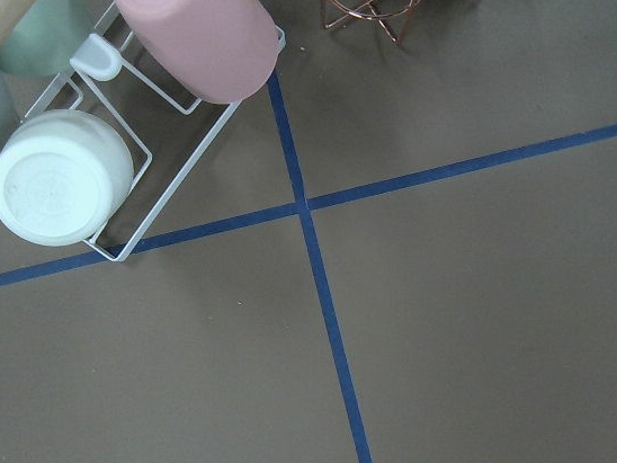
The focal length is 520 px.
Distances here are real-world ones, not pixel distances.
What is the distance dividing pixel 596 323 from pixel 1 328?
1.549 feet

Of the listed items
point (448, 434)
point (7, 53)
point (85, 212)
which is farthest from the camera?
point (448, 434)

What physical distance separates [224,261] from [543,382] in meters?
0.27

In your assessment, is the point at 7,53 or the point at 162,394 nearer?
the point at 7,53

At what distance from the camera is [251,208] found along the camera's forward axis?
423 millimetres

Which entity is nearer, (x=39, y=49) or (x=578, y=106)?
(x=39, y=49)

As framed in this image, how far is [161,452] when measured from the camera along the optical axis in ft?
1.33

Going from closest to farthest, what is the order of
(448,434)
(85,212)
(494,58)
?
1. (85,212)
2. (448,434)
3. (494,58)

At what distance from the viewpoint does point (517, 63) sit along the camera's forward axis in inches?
16.97

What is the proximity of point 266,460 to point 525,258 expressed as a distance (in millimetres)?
258

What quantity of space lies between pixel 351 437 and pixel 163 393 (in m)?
0.15

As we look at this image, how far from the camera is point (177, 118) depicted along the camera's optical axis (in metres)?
0.43

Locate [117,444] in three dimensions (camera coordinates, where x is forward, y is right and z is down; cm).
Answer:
(40.6, -15.0, 16.7)

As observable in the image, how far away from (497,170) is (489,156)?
13 millimetres

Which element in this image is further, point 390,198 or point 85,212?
point 390,198

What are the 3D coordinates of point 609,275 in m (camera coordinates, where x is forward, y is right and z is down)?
(0.413, 0.239, 0.035)

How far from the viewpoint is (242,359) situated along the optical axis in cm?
41.1

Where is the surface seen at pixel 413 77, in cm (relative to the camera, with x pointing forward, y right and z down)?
(43.1, 8.6, -12.6)

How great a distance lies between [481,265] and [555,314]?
70mm

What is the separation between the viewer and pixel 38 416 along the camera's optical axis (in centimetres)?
40.9

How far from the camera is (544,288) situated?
1.354 ft

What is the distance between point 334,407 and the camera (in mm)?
406

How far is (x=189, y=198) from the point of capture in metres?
0.42
